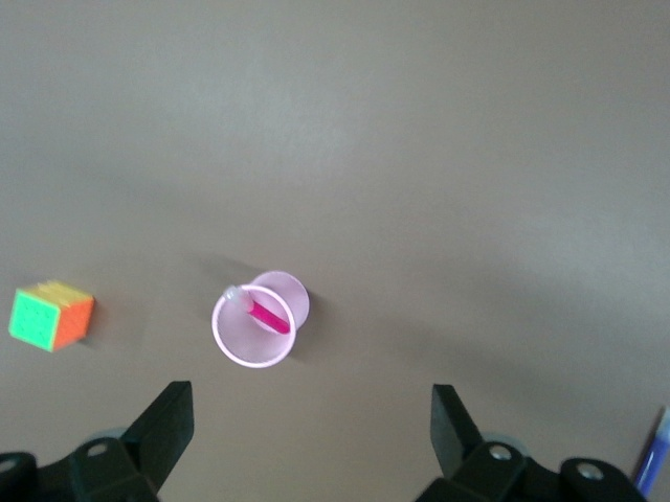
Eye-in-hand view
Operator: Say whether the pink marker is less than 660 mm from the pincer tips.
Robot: Yes
